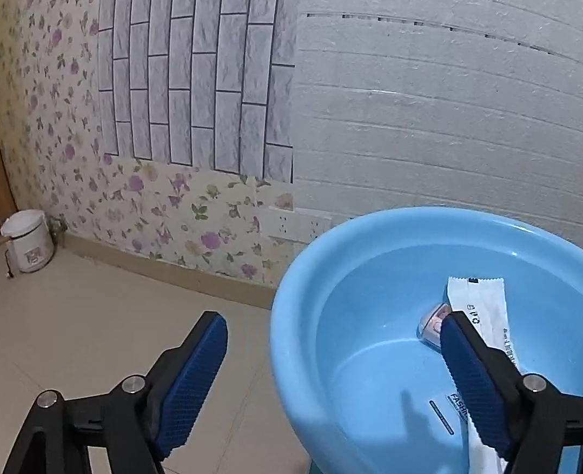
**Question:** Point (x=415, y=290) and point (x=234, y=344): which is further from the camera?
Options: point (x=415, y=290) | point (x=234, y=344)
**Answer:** point (x=234, y=344)

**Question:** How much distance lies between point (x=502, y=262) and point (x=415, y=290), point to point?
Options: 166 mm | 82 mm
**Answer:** 82 mm

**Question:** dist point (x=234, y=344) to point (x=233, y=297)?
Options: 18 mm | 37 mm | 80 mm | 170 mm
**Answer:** 170 mm

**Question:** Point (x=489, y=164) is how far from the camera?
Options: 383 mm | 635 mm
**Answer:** 635 mm

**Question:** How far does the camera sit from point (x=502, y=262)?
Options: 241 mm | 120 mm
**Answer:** 241 mm

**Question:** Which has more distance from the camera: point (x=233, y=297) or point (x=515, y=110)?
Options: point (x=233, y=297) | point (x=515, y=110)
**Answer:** point (x=233, y=297)

